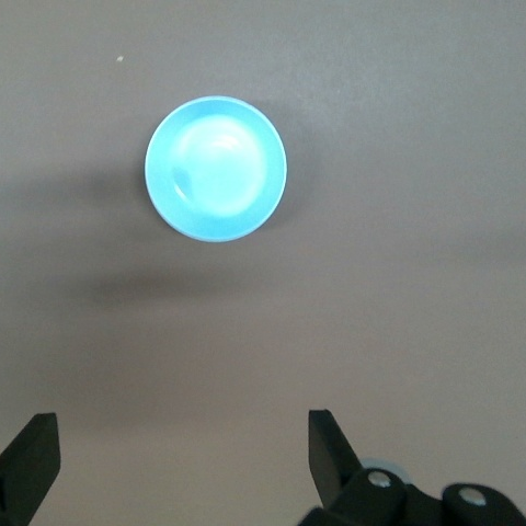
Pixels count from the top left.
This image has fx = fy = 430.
In the wrist view, how should the gripper be shifted to sit in line with the blue bowl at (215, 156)? Roughly is fine.
=> Right by 16 mm and up by 132 mm.
fingertips to the blue bowl, forward component along the gripper's axis only? Roughly is fine.
=> Approx. 242 mm.
